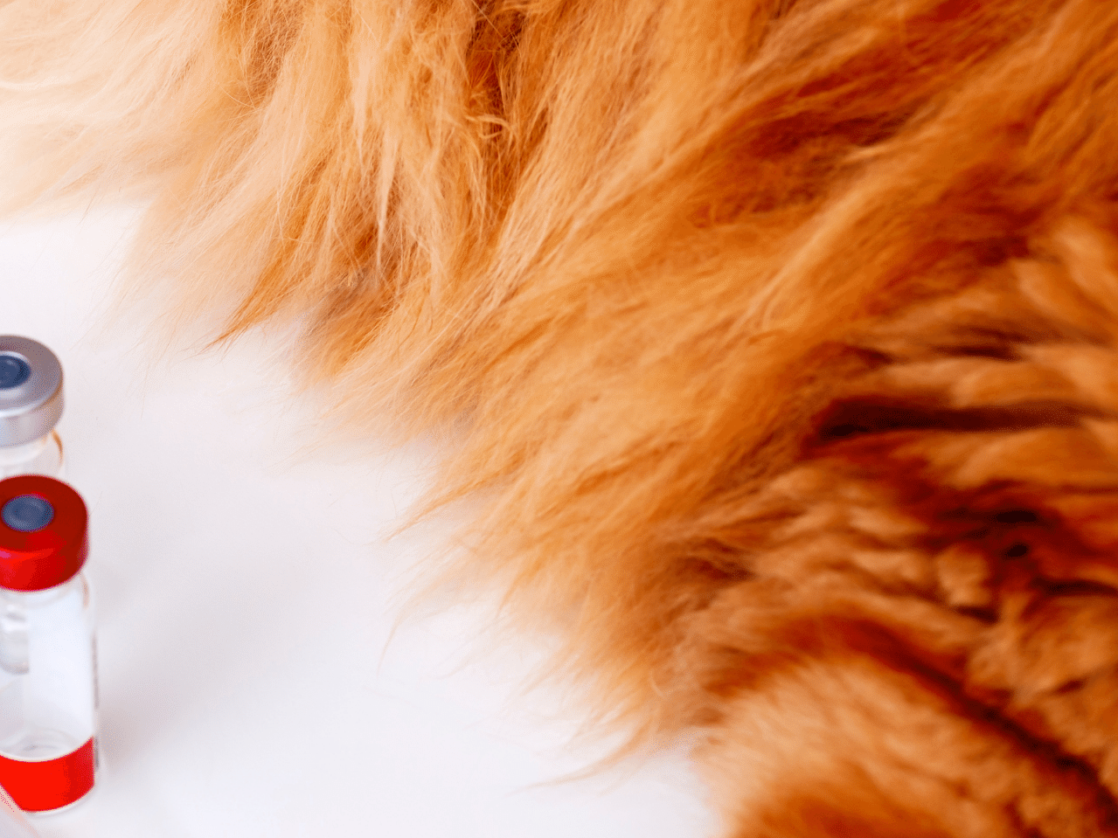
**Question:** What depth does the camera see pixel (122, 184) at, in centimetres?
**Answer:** 37.1 centimetres

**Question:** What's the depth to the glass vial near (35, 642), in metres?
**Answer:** 0.298 metres

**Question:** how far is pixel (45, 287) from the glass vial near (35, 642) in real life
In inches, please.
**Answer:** 3.3 inches

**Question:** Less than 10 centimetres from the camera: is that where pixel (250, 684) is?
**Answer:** no

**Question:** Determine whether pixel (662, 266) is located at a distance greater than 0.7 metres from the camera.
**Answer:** no

